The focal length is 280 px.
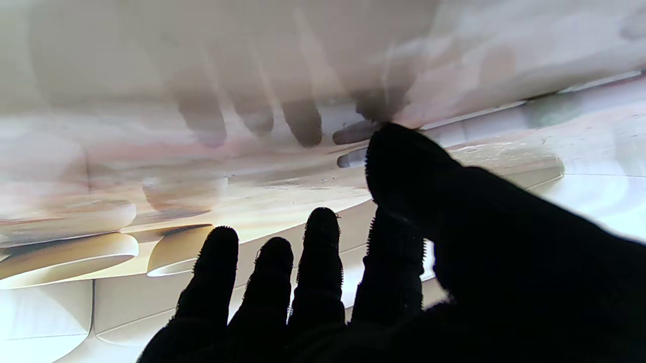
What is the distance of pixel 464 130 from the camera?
93mm

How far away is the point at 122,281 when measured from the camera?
411mm

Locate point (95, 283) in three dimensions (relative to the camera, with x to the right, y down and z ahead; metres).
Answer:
(-0.327, 0.155, 0.409)

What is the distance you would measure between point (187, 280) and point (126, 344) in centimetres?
11.1

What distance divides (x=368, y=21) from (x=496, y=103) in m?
0.064

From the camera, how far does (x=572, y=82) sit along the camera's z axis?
73mm

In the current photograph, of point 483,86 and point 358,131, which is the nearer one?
point 483,86

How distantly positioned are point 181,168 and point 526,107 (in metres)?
0.118

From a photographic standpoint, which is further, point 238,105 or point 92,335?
point 92,335

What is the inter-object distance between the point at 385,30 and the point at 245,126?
0.138ft

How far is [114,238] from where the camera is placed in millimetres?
417

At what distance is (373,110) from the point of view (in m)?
0.073

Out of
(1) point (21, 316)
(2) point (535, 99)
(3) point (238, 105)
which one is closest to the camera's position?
(3) point (238, 105)

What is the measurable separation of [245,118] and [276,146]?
0.029 meters

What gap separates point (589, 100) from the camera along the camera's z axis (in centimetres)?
7.5

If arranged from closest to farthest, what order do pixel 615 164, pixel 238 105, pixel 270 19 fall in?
pixel 270 19 → pixel 238 105 → pixel 615 164

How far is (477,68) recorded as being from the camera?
0.185 ft

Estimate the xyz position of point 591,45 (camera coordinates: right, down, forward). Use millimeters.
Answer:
(56, -27, 54)

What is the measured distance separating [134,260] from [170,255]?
0.057m

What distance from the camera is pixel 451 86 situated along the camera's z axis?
6.4 cm

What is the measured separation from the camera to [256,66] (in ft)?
0.148

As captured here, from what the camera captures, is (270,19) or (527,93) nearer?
(270,19)

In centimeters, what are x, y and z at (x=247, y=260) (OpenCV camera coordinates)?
(-10.4, 12.5, 43.2)
